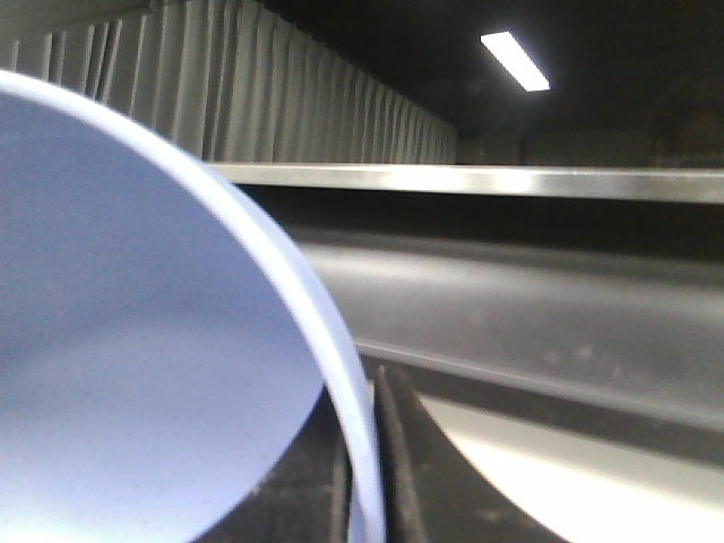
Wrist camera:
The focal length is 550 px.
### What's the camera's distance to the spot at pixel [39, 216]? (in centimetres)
13.2 centimetres.

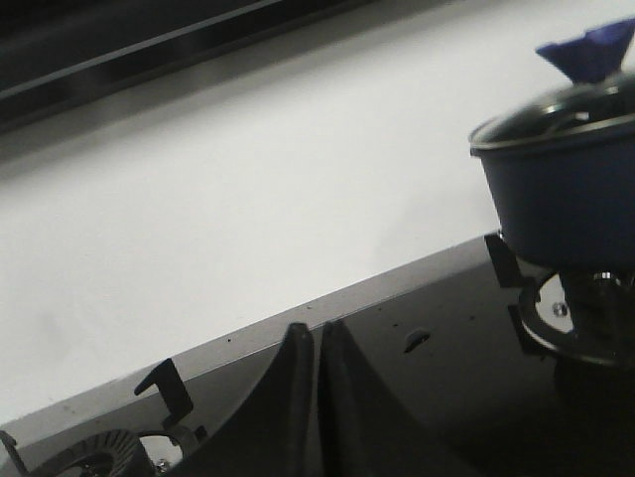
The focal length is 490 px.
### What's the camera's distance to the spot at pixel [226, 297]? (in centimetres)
58.9 centimetres.

